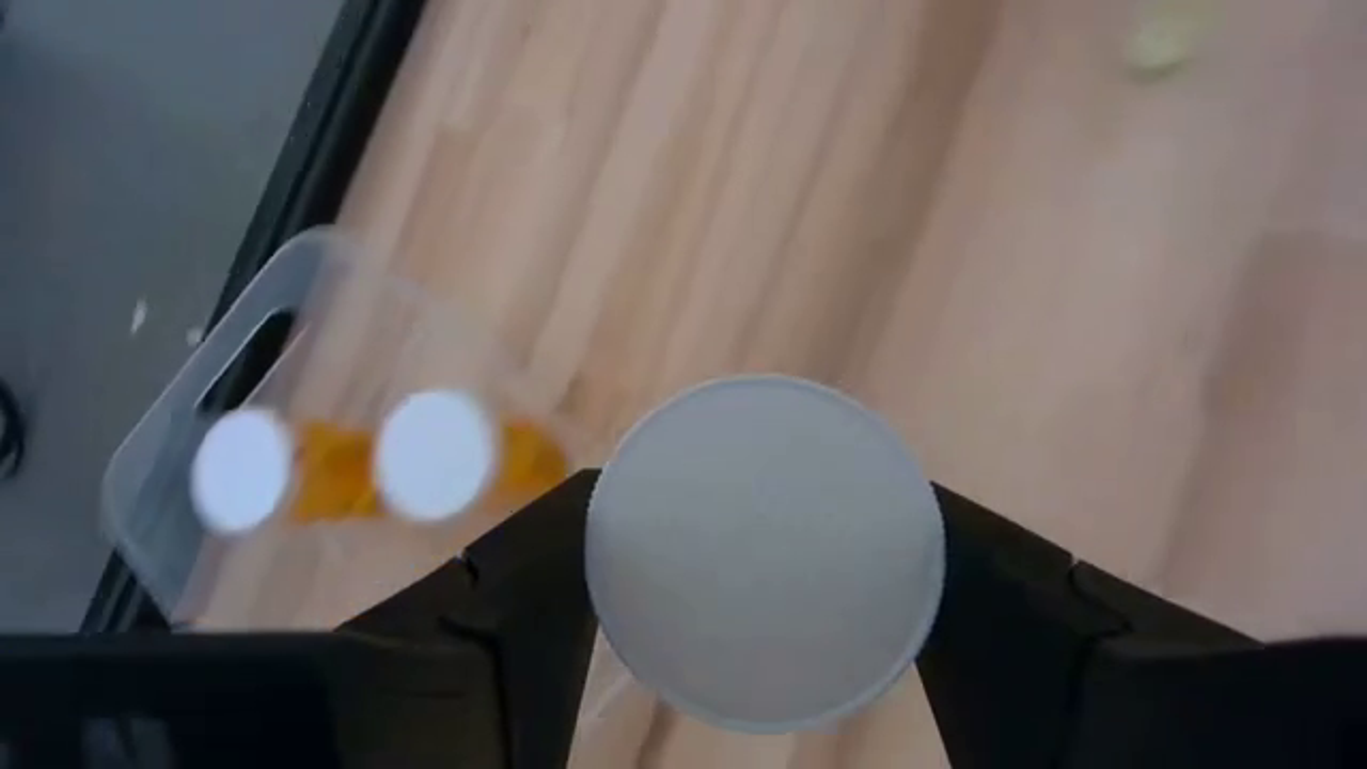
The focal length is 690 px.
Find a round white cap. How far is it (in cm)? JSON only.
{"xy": [765, 535], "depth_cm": 8.2}
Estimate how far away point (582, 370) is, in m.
0.299
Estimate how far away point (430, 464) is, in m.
0.229
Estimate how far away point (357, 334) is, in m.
0.330
